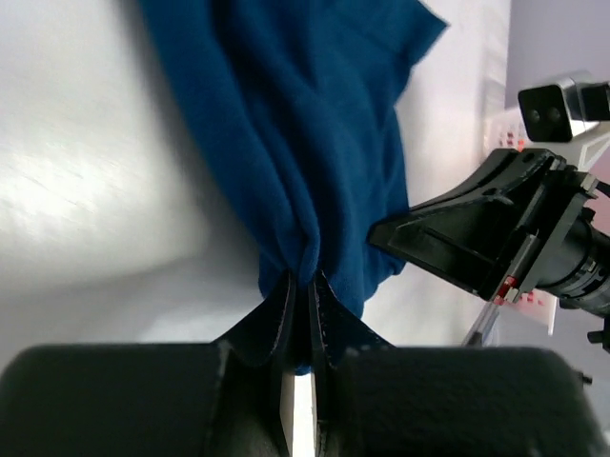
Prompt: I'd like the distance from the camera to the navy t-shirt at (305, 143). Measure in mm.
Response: 153

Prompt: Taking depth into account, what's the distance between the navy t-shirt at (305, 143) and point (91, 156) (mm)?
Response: 77

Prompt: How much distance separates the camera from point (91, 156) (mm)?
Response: 112

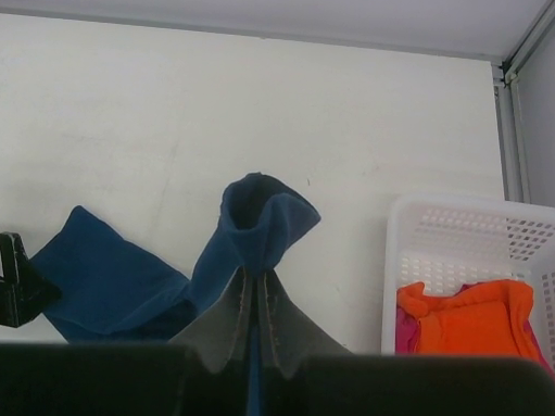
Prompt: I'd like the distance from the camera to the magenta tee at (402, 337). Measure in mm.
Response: 451

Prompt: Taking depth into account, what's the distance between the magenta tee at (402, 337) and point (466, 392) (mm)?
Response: 454

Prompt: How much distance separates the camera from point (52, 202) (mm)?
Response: 618

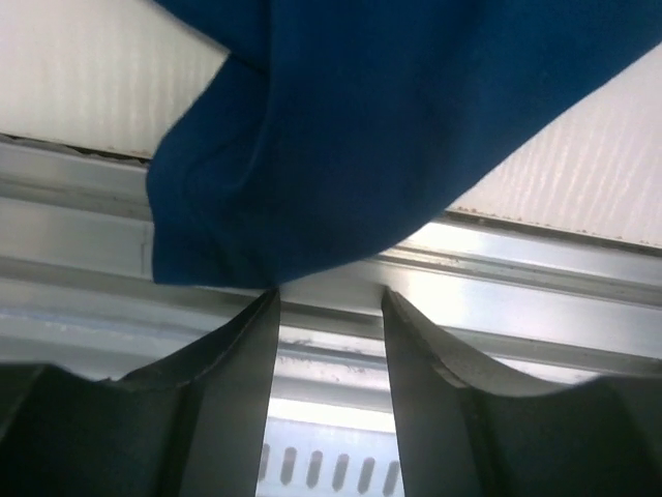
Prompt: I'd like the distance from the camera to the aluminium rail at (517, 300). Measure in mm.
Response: 150

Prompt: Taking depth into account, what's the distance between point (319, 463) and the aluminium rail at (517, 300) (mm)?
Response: 102

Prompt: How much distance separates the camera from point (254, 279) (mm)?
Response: 140

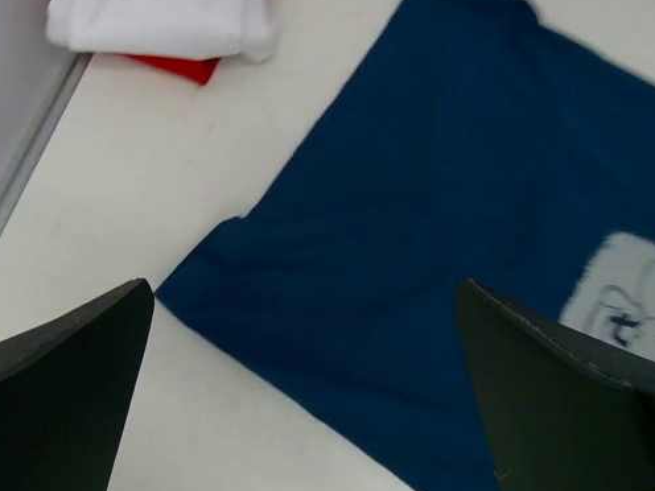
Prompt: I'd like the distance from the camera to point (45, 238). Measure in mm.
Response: 452

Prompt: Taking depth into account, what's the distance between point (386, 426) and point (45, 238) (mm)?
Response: 334

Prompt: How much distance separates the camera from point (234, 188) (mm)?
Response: 457

